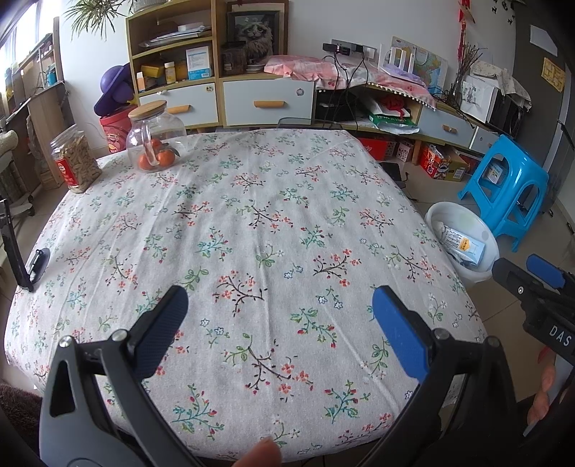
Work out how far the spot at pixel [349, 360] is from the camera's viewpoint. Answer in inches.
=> ~6.8 inches
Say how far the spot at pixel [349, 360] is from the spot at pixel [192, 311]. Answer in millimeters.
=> ~164 millimeters
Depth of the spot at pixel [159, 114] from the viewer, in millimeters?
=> ~341 millimeters
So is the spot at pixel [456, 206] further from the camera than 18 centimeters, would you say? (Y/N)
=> Y
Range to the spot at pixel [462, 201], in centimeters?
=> ~87.9 centimeters
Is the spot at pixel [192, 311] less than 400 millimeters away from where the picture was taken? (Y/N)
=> Y
